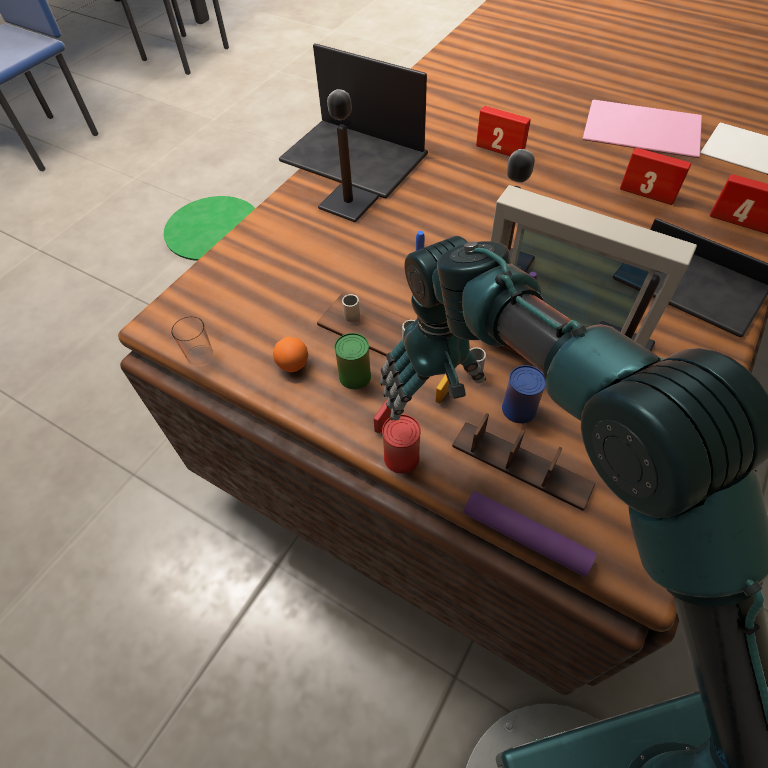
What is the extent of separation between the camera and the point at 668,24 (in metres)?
2.072

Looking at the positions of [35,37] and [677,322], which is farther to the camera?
[35,37]

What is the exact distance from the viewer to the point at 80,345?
227.3 cm

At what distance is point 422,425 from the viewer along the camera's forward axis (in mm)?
1132

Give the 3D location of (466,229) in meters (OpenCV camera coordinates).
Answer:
(0.209, -0.391, 1.462)

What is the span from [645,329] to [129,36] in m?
4.161

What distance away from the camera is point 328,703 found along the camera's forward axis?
1529 mm

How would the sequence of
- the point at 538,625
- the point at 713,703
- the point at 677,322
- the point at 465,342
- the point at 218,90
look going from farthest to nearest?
the point at 218,90 → the point at 677,322 → the point at 538,625 → the point at 465,342 → the point at 713,703

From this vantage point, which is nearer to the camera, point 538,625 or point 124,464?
point 538,625

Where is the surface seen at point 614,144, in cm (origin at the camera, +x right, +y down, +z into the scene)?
(65.8, -68.4, 165.2)

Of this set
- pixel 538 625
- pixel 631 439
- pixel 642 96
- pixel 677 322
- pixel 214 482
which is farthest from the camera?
pixel 642 96

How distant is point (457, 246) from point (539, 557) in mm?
579

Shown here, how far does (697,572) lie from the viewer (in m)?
0.442

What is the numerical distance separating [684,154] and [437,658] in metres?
1.553

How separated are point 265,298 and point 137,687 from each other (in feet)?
3.657

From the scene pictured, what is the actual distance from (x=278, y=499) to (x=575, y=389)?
1.059 meters

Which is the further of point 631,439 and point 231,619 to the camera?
point 231,619

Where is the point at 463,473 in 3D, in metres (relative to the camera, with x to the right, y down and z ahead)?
(0.147, 0.166, 1.069)

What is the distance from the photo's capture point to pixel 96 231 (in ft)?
8.763

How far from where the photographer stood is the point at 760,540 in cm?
43.6

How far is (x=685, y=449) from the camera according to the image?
0.399 metres

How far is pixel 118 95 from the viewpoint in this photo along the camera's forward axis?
3.374 metres

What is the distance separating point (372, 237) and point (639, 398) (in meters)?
1.123
